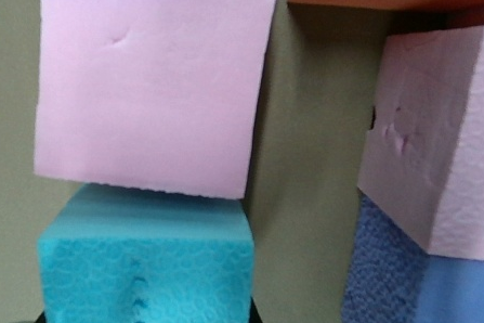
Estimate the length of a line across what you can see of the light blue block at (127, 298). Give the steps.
True size ≈ 5.8 cm
Edges: (43, 298), (250, 298)
Size in pixels = 250 - 43 = 207 px
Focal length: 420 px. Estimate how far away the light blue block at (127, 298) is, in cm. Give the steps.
Depth = focal length * true size / size in pixels = 420 * 5.8 / 207 = 11.8 cm
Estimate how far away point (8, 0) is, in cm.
16.3
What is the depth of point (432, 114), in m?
0.120
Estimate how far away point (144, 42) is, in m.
0.106
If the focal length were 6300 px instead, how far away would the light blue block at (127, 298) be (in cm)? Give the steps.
Depth = focal length * true size / size in pixels = 6300 * 5.8 / 207 = 176.5 cm
